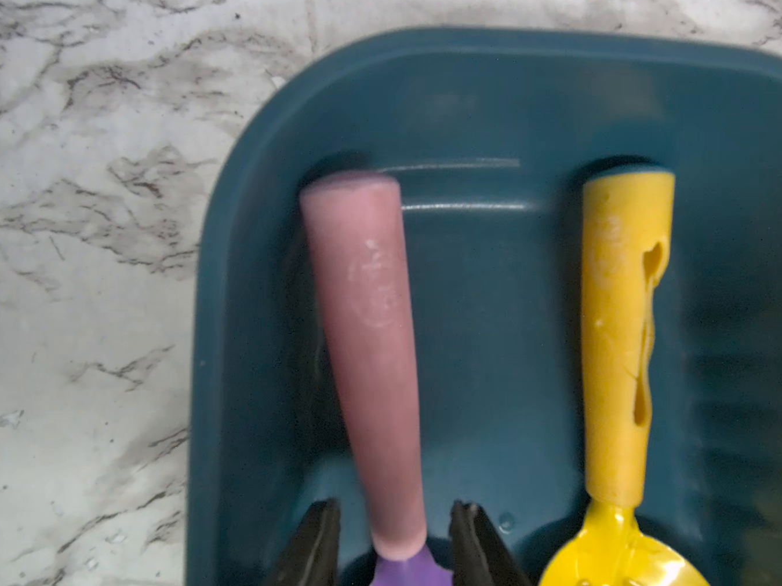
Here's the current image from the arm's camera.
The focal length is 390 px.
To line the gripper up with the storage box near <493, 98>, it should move 2 cm right and 9 cm up.
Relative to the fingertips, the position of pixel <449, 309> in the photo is higher.
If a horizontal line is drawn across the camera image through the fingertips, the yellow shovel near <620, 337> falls above it.
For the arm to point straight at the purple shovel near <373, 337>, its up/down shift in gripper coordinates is 4 cm up.
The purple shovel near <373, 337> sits 4 cm from the gripper's fingertips.
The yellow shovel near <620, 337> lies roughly 9 cm from the fingertips.
